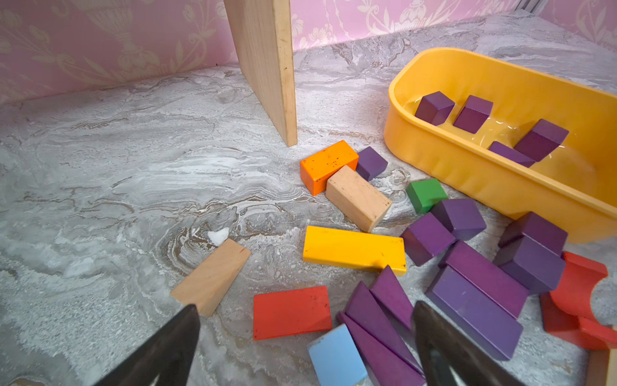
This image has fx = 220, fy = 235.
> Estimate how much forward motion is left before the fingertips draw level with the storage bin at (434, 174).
About 16.0 cm
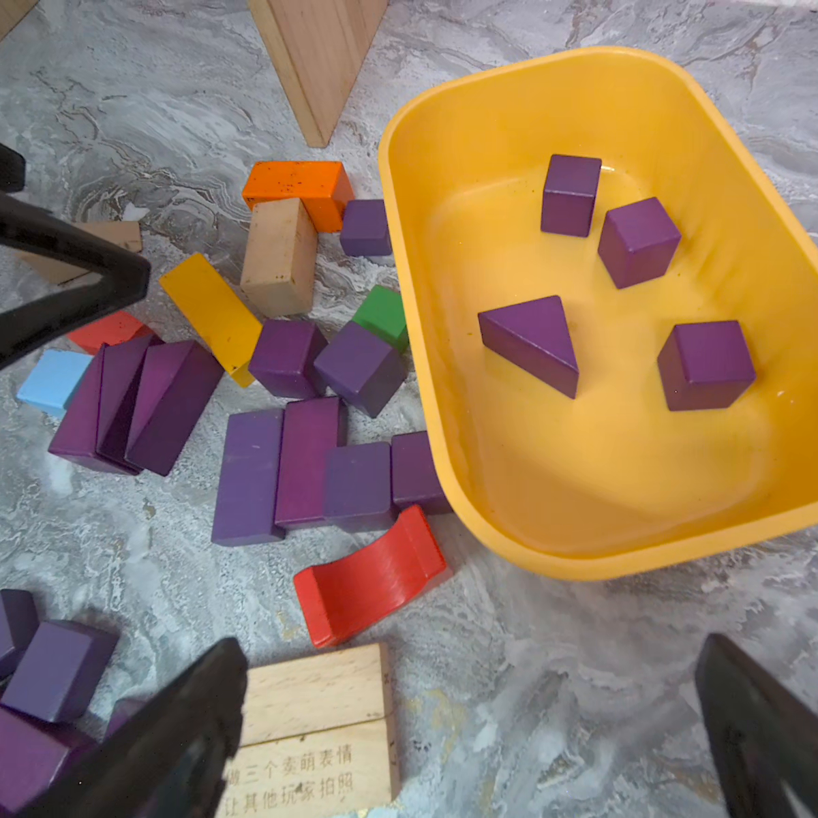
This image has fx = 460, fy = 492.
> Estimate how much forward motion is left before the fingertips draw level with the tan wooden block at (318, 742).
About 3.9 cm
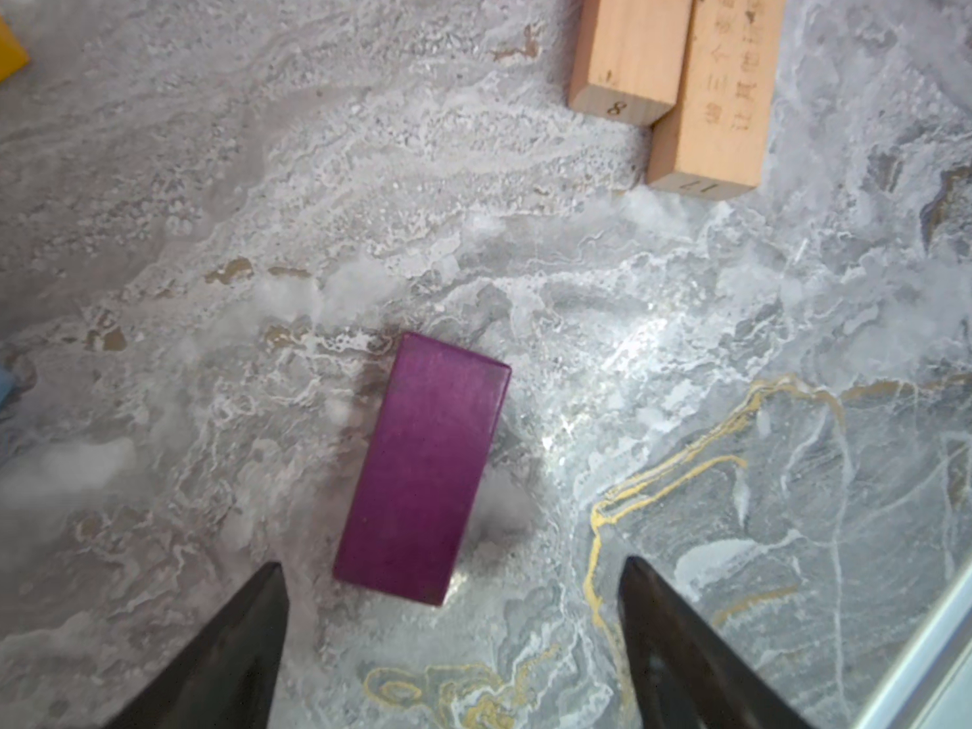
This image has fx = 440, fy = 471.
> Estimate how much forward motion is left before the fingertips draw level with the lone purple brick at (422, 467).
About 2.0 cm
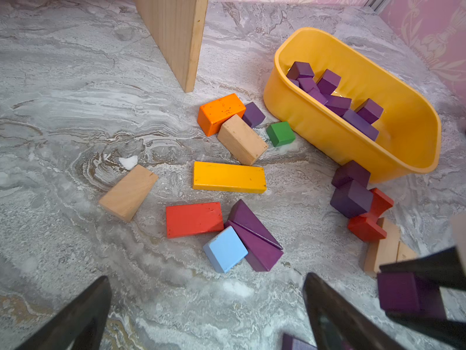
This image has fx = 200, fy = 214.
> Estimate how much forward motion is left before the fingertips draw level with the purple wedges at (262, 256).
About 7.4 cm
